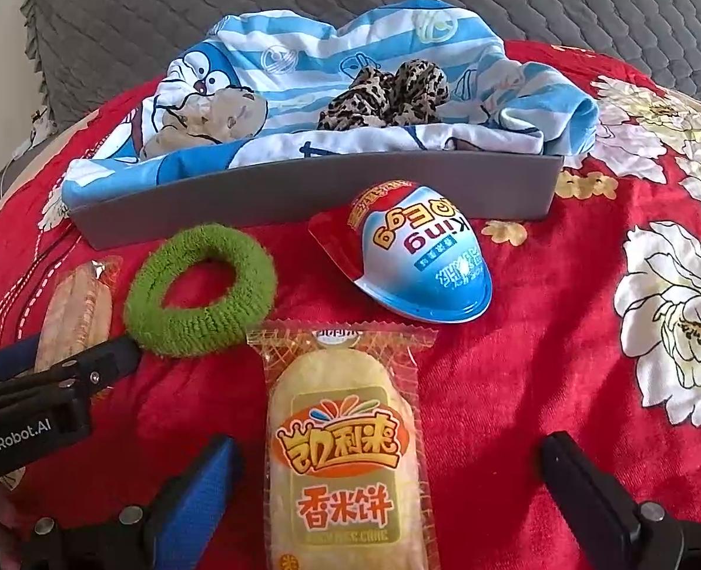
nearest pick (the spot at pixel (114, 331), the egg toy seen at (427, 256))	the egg toy seen at (427, 256)
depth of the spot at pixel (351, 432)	0.09m
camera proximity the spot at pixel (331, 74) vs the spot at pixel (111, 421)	the spot at pixel (111, 421)
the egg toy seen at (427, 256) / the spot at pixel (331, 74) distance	0.28m
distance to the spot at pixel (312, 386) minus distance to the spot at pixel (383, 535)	0.03m
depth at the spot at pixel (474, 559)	0.08m
